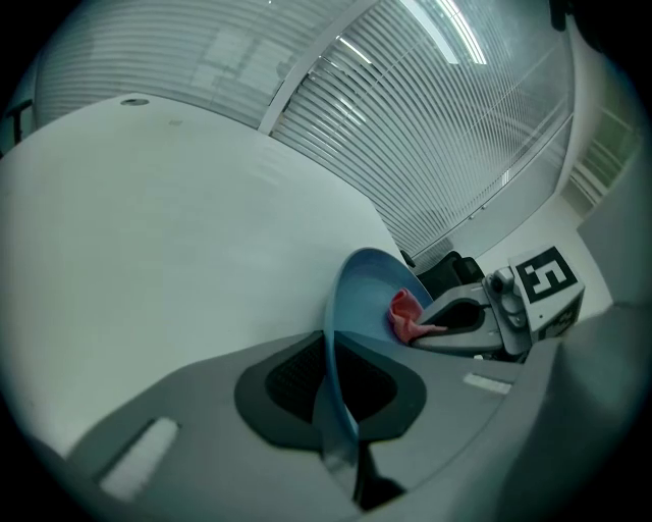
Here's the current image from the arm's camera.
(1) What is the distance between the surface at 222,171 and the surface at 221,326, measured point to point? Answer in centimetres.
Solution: The distance from the surface at 222,171 to the surface at 221,326 is 17.8 centimetres.
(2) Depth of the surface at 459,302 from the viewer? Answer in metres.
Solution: The surface at 459,302 has a depth from the camera of 0.148 metres.
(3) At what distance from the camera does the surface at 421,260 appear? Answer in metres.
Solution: Along the camera's viewing axis, the surface at 421,260 is 1.130 metres out.
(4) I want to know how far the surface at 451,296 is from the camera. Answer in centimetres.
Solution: The surface at 451,296 lies at roughly 16.2 centimetres from the camera.
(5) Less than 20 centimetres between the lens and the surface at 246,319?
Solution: yes
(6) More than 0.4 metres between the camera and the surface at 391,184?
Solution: yes
